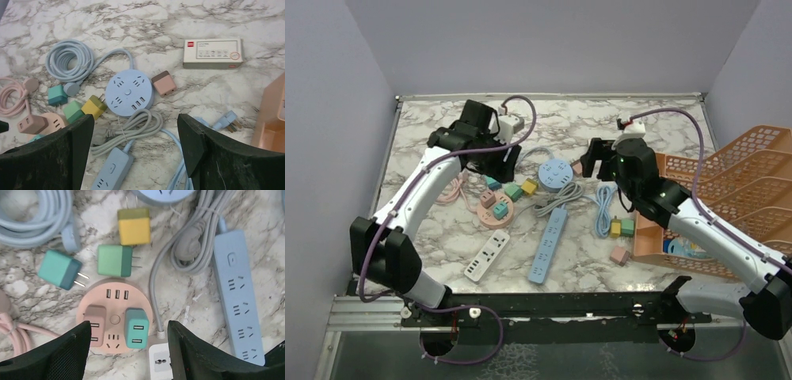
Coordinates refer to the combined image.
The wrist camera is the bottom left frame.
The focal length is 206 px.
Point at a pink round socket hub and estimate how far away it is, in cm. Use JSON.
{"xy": [115, 295], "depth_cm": 28.2}
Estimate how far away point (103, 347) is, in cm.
30.0
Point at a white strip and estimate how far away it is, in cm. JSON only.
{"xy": [163, 373], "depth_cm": 32.3}
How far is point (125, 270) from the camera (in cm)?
27.7
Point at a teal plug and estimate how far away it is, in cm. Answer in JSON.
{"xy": [136, 328], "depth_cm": 24.8}
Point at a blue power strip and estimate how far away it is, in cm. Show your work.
Location: (240, 297)
Opposite edges: (220, 295), (253, 289)
Size in pixels = √((253 − 220)² + (295 − 289)²) = 34 px
True size ≈ 4.9 cm
Depth = focal length × true size ÷ size in pixels = 206 × 4.9 ÷ 34 = 29.7 cm
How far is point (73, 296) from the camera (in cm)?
30.4
